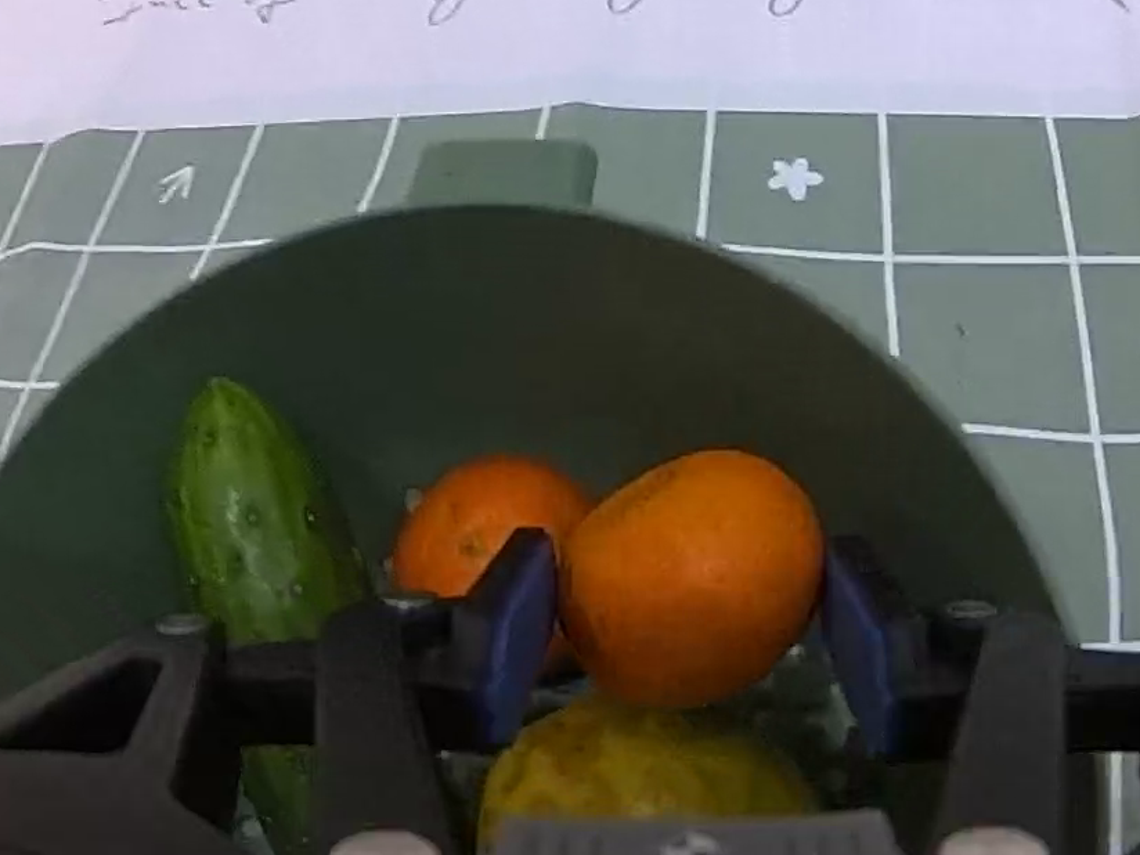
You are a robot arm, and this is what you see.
**If a zoomed-in crop is centered on the cucumber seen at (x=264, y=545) and I want it on the yellow-green fruit seen at (x=603, y=758) instead, which way do I slide the crop, right or left?**
Right

**After the wrist spins the camera half a turn around its viewing axis, where would the smoother orange seen at (x=695, y=570) be relative to the cucumber: left or right?**
Left

**To drag a selection box from the center of the cucumber to the center of the yellow-green fruit seen at (x=603, y=758) in top-origin pixel coordinates, would the y displacement be positive or negative?**
Positive

